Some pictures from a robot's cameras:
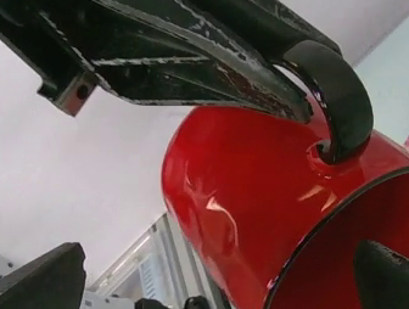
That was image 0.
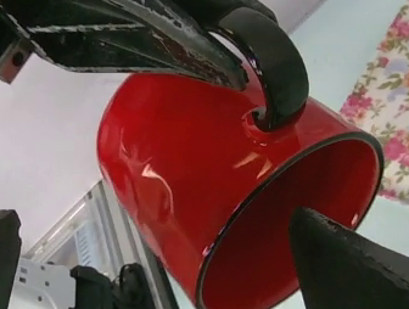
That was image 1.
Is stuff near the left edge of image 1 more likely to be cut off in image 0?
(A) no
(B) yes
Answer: A
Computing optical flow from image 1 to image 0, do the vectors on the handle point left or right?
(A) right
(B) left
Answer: A
